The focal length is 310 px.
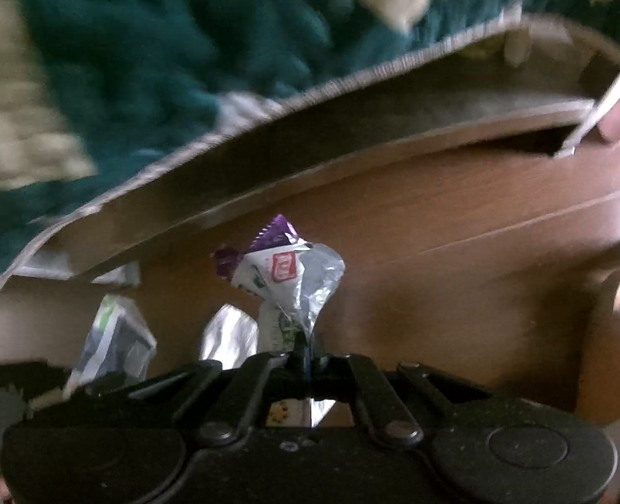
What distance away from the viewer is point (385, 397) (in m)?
0.067

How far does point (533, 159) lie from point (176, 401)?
0.343 meters

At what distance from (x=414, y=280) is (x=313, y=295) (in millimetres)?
183

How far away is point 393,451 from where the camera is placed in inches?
1.94

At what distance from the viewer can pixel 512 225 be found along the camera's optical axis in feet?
0.819

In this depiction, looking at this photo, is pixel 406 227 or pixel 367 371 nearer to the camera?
pixel 367 371

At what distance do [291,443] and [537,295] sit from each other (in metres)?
0.297

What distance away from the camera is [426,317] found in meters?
0.282

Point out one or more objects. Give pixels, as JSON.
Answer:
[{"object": "teal knitted fabric", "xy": [169, 64]}]

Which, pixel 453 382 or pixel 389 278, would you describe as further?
pixel 389 278

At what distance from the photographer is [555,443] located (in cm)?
4.0

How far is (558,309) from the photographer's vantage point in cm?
23.5

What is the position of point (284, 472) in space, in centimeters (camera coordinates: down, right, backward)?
(3.8, -0.5, -4.4)

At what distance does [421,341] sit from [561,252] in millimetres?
172

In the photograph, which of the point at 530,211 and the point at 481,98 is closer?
the point at 481,98

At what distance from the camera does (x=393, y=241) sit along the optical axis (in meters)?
0.295

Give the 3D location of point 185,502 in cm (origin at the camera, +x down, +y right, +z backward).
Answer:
(3.9, -2.0, -3.5)

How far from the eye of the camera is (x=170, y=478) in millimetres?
38
